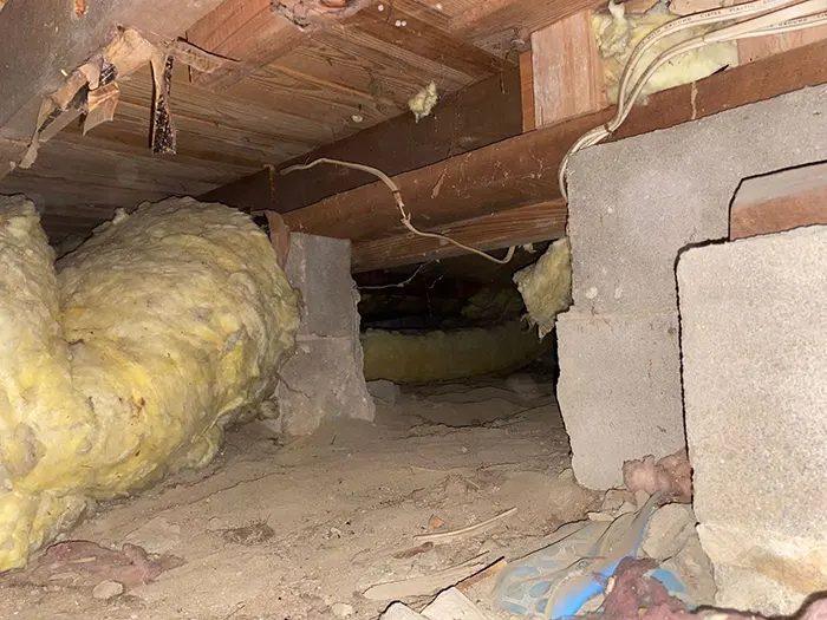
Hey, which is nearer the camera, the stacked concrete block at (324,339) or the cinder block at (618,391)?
the cinder block
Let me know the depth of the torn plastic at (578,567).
84.5 centimetres
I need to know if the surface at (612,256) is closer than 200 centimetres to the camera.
yes
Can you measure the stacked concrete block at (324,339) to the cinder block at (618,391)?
70.8 centimetres
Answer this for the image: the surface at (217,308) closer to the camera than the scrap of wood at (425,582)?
no
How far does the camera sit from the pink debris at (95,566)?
96.2 centimetres
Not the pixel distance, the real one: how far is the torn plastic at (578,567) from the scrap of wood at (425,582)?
16.2 centimetres
